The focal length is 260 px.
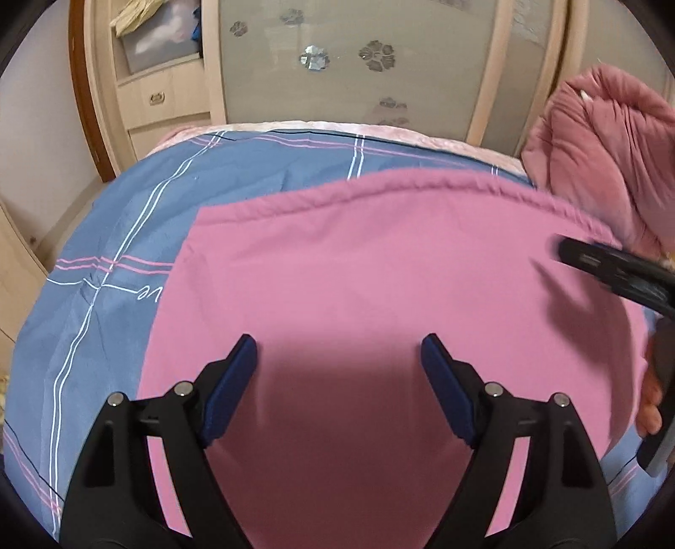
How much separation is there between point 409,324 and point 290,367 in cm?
7.1

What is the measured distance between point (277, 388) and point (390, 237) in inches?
5.10

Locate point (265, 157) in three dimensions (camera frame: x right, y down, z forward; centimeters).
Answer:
(-12.1, -18.6, 39.6)

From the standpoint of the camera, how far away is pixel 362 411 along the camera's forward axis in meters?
0.114

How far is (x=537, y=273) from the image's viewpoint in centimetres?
16.4

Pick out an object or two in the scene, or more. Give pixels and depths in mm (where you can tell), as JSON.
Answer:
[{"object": "cupboard", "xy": [337, 63], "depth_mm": 521}, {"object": "bed", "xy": [105, 219]}, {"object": "pink cloth", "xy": [358, 262], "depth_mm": 177}]

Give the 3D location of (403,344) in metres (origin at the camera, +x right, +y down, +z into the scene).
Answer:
(0.036, 0.042, 0.136)

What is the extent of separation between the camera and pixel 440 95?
0.567 metres

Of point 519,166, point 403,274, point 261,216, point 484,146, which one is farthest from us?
point 484,146

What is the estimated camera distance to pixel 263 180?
13.74 inches

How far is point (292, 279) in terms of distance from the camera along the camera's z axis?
0.553 feet

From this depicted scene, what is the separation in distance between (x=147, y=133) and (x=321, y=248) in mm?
967

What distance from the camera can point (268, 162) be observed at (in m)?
0.385

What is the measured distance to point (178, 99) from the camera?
58.6 cm

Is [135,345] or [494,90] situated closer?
[135,345]

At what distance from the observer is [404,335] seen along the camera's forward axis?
14.0 cm

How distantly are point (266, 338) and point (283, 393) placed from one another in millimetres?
34

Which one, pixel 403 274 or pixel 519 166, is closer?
pixel 403 274
